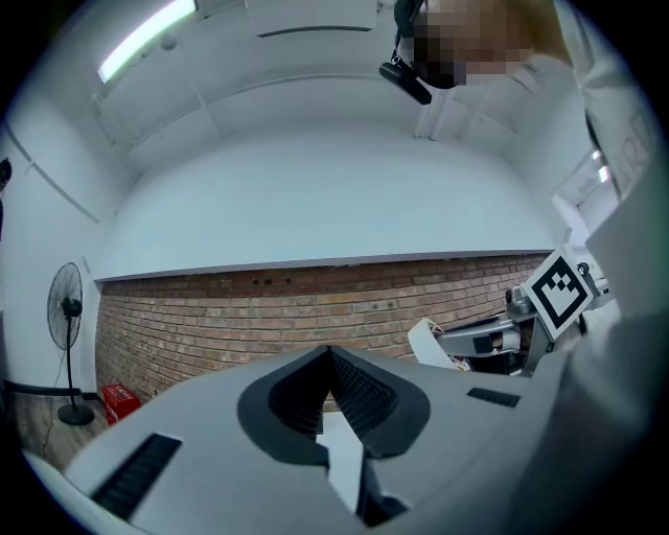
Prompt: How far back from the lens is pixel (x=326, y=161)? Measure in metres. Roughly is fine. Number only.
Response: 1.10

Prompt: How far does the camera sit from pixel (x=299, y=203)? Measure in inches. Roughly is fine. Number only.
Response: 36

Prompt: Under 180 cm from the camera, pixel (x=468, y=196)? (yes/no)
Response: yes

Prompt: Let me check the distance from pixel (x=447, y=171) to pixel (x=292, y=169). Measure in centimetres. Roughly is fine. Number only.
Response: 139

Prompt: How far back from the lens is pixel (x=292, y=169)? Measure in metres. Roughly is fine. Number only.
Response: 1.05

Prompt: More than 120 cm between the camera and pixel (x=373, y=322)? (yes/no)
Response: no

